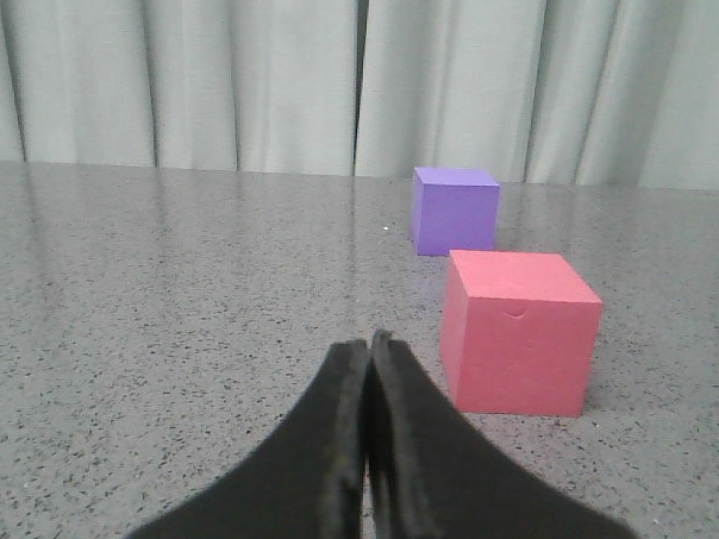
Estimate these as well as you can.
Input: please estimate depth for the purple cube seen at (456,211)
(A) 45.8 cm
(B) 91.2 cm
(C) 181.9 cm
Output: (A)
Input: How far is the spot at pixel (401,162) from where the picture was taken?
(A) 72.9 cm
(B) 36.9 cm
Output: (A)
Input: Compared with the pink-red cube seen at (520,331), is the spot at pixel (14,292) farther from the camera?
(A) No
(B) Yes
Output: (B)
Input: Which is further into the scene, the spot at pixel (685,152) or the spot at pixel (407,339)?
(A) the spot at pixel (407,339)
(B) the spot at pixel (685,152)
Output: (B)
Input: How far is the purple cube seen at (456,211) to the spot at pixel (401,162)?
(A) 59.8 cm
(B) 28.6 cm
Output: (B)
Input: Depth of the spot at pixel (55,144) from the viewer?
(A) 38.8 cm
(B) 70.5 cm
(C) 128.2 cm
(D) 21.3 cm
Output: (B)
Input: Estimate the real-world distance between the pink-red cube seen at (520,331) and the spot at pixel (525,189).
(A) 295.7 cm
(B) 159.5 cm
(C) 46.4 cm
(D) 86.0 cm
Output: (C)
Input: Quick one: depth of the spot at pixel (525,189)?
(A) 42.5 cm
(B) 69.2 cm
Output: (B)
